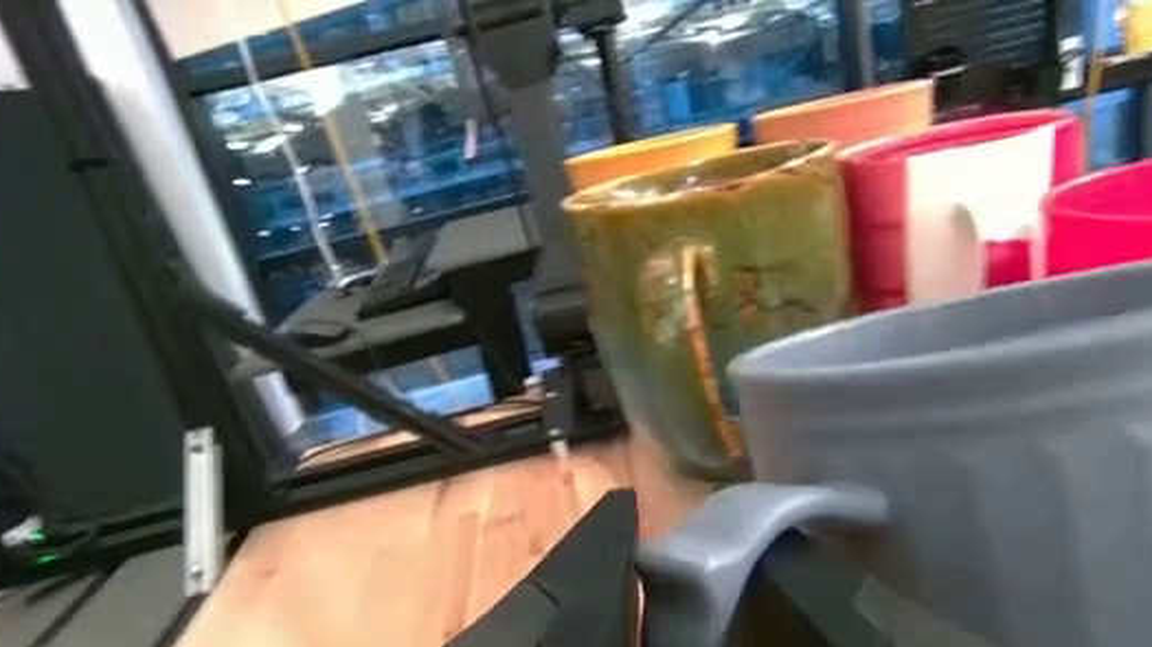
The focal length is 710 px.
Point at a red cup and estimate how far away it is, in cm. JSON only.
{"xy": [1133, 196], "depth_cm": 21.1}
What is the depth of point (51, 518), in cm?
72.7
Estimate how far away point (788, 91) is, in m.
3.440
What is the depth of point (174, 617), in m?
0.572
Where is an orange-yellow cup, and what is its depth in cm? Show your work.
Location: (885, 110)
Edge pixels: (758, 137), (932, 101)
Span in the image = √((932 - 758)² + (137 - 101)²) = 178 px
Actual span ≈ 8.1 cm
Depth = focal length × actual span / span in the image = 710 × 8.1 / 178 = 32.3 cm
